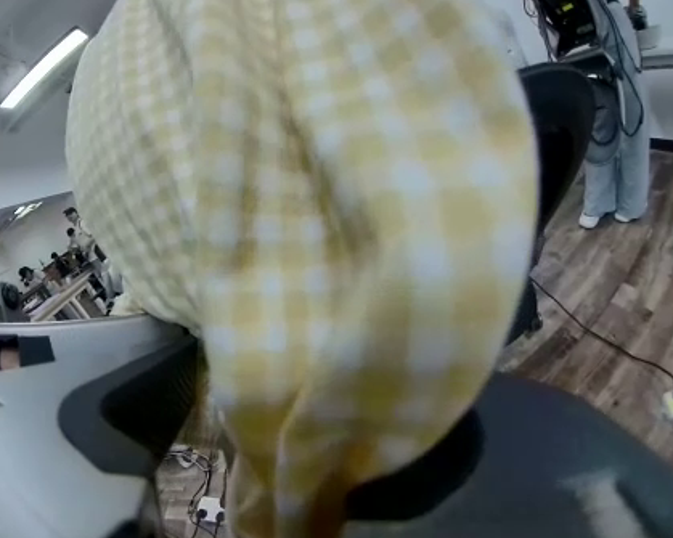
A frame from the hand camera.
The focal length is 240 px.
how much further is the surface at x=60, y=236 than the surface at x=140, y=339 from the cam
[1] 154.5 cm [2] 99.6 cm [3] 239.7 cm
[3]
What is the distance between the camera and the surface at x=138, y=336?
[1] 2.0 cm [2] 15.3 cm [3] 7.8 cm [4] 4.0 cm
[3]
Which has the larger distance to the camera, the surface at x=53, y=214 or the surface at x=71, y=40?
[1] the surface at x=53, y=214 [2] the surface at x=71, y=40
[1]
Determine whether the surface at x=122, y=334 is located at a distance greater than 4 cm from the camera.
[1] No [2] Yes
[2]
